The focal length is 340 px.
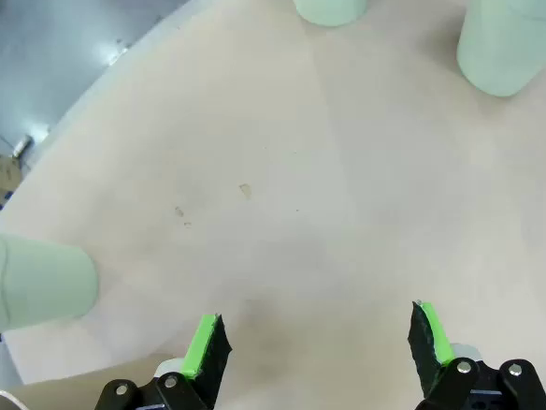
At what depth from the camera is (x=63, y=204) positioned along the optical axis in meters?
0.308

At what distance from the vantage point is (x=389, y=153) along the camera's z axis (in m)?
0.238

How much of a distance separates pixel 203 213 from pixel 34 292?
15.0cm

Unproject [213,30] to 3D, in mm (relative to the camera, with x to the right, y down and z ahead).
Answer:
(-57, -167, 293)

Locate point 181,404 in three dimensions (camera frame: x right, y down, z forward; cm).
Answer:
(-2.6, 5.5, 8.1)

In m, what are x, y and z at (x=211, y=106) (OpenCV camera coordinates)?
(-0.052, -0.084, 0.279)

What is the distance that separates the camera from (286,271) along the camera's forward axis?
24.4cm

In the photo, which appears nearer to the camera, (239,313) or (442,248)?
(442,248)

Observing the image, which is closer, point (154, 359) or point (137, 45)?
point (154, 359)

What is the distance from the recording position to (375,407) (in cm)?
21.1

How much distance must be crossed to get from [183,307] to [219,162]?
120 mm

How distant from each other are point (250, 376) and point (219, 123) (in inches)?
8.04

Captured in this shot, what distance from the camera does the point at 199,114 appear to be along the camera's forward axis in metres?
0.281

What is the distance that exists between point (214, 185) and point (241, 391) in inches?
6.47

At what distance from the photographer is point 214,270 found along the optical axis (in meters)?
0.257

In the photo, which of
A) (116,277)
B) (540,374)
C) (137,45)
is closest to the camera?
(540,374)

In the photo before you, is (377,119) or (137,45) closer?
(377,119)

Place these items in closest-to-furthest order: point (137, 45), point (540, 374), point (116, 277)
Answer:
point (540, 374), point (116, 277), point (137, 45)

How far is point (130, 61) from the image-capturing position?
1.490 m

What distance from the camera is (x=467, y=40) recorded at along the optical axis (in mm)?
200

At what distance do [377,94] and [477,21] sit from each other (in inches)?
3.87

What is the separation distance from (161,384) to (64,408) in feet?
0.282

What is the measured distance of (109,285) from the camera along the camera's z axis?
0.914 ft
